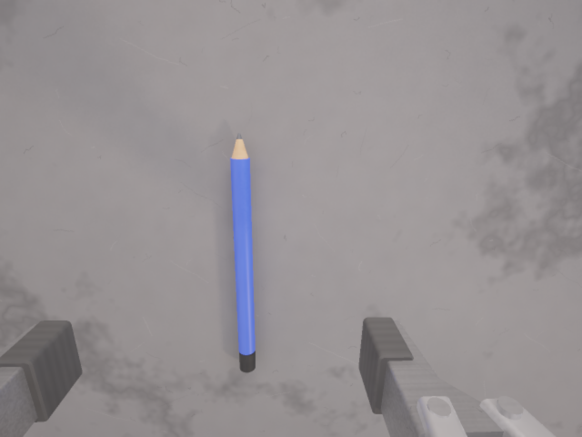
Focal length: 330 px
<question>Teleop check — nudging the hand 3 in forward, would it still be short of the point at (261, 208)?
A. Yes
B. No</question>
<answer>B.</answer>
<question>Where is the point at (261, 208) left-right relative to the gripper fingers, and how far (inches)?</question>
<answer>0.4 in right</answer>
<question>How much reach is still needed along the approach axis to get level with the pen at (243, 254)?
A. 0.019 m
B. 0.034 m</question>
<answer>B.</answer>
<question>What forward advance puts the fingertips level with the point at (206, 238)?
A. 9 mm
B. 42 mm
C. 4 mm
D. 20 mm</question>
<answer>B.</answer>
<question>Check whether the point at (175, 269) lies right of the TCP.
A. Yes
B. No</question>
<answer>B.</answer>
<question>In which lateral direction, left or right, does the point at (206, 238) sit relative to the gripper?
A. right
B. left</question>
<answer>B.</answer>
